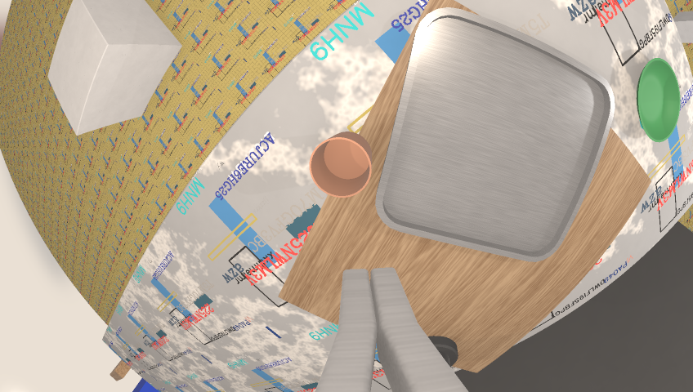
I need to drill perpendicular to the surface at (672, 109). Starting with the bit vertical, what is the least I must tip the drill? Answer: 48°
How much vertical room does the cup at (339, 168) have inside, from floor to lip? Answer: 0.040 meters
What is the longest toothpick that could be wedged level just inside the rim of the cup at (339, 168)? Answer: 0.054 meters
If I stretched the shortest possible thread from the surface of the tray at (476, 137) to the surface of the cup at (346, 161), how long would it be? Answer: 0.013 meters
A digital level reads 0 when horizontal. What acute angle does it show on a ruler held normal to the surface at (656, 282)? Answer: 0°
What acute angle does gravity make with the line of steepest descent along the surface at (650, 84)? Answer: 90°
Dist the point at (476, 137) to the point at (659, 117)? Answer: 0.297 meters
